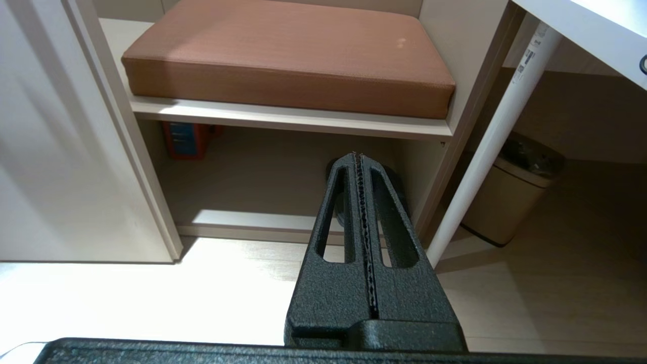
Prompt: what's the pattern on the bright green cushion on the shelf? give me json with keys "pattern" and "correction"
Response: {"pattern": "none, it looks plain", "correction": "the cushion is brownish-orange, not bright green"}

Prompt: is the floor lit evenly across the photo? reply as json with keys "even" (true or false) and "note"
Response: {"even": false, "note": "the floor at the lower left is very bright and washed out, while the area on the right under the table is in shadow"}

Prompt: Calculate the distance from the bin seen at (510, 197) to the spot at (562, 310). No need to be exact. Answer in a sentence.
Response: The distance separating the bin seen at (510, 197) and the spot at (562, 310) is roughly 0.34 m.

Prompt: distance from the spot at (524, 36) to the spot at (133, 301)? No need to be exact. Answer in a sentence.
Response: A string stretched from the spot at (524, 36) to the spot at (133, 301) would measure 1.00 m.

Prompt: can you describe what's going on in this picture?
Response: a black gripper points toward an open cabinet or shelf unit that has a brownish-orange cushion on its upper level and a small red and blue item tucked in the space below. to the right, a white table leg stands in front of a shadowy area with a beige bin against the wall. the floor is pale and brightly lit on the left.

